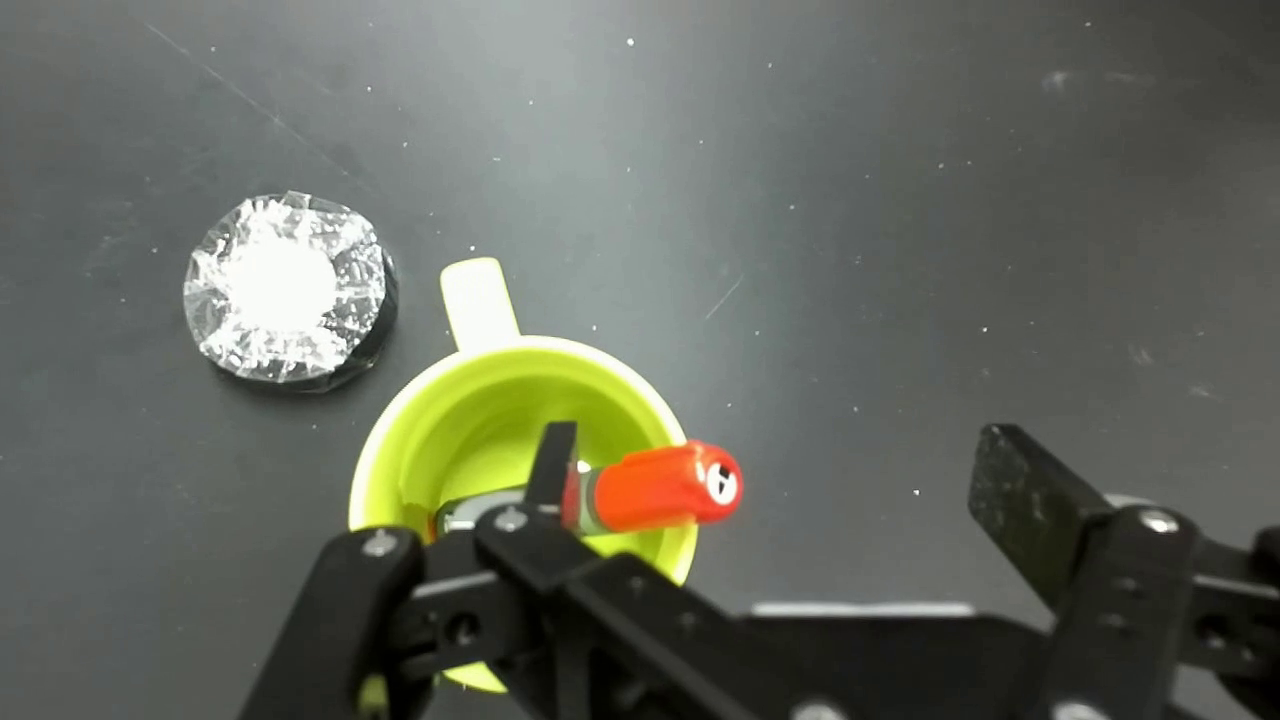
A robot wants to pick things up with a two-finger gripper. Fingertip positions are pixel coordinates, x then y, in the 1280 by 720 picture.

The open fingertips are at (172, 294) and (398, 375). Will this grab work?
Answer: Yes

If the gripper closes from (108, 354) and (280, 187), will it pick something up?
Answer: No

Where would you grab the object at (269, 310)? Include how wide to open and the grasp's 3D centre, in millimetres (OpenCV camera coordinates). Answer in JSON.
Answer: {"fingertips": [[218, 390], [383, 211]], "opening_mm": 90, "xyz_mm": [-129, -25, 279]}

